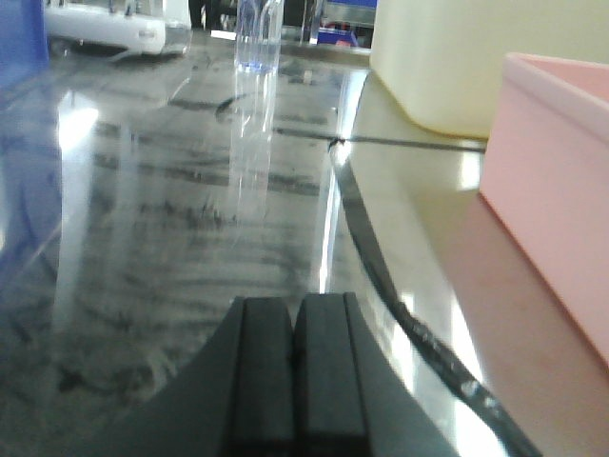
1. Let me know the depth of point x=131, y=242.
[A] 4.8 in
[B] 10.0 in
B
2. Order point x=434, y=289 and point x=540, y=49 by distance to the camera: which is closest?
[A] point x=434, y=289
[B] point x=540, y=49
A
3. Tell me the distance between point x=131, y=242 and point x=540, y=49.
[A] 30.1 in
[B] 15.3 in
B
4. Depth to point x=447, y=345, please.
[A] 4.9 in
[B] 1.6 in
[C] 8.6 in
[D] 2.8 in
C
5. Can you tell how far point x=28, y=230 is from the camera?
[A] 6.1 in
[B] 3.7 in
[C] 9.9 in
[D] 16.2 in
C
